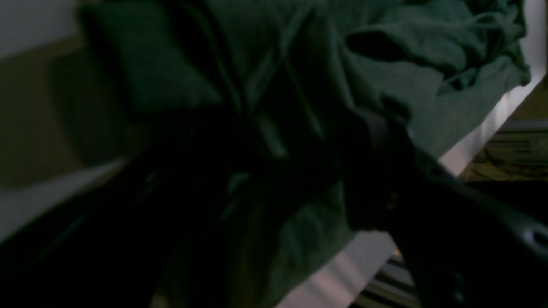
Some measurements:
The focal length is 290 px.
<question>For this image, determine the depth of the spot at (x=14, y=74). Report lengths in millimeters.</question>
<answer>79</answer>
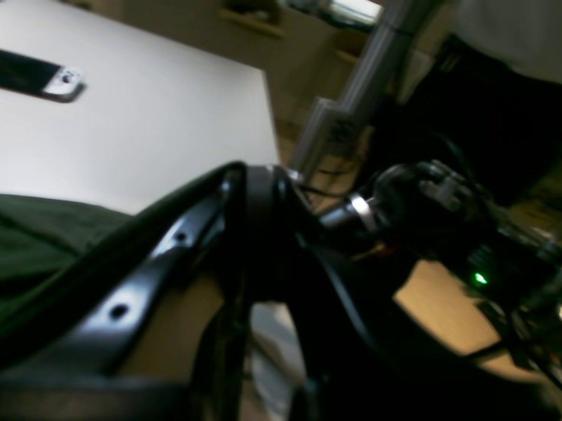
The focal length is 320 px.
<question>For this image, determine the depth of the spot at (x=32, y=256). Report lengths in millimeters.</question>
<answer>262</answer>
